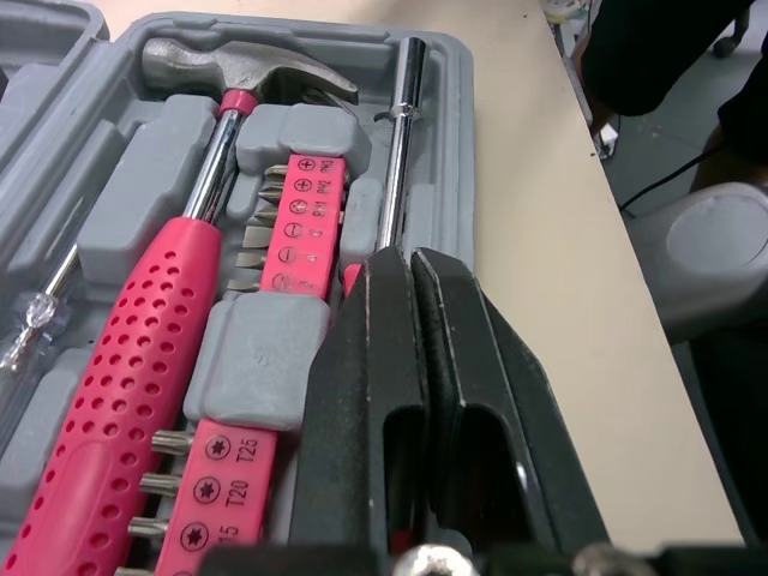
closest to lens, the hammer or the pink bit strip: the pink bit strip
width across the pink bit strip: 16 millimeters
